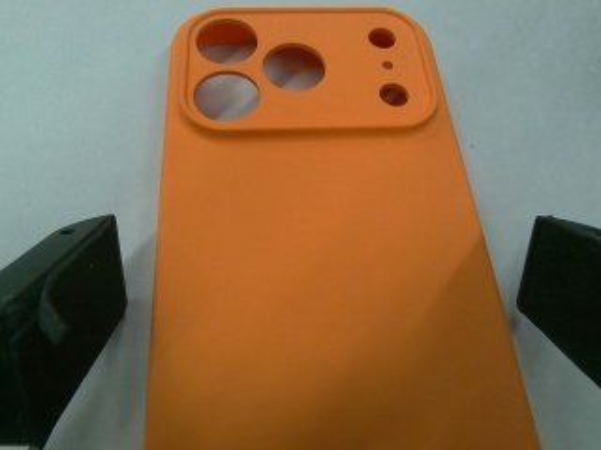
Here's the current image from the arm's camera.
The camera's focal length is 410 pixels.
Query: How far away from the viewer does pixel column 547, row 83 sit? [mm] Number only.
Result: 130
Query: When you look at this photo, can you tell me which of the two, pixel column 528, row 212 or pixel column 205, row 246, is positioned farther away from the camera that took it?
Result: pixel column 528, row 212
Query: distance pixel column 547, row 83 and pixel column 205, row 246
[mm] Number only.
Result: 117
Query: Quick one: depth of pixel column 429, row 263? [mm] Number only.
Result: 92
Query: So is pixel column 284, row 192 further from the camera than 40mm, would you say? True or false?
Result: true
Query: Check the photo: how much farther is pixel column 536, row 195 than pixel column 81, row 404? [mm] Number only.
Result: 28
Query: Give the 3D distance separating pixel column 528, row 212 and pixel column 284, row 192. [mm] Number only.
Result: 67
